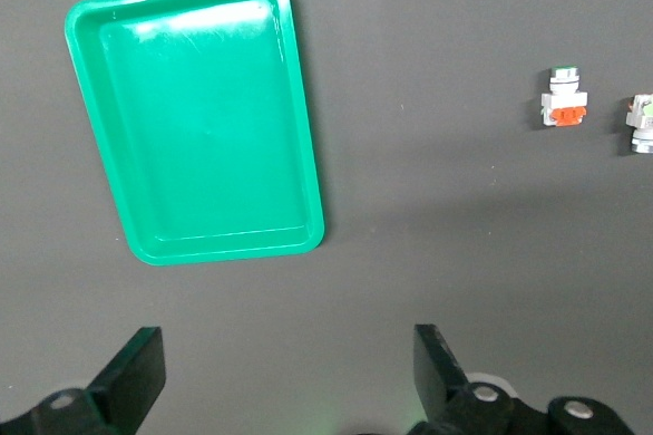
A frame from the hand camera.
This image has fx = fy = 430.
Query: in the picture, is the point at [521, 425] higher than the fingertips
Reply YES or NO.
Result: NO
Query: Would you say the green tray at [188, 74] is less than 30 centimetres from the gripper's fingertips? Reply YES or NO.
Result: NO
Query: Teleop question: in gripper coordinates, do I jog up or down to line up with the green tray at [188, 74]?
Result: up
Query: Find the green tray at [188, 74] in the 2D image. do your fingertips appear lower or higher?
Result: lower
